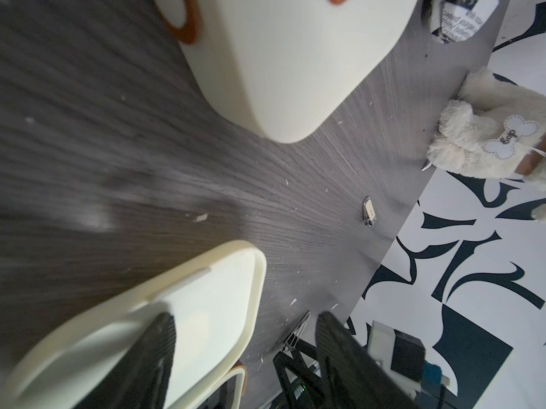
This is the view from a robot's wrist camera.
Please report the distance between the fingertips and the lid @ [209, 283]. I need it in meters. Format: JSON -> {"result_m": 0.02}
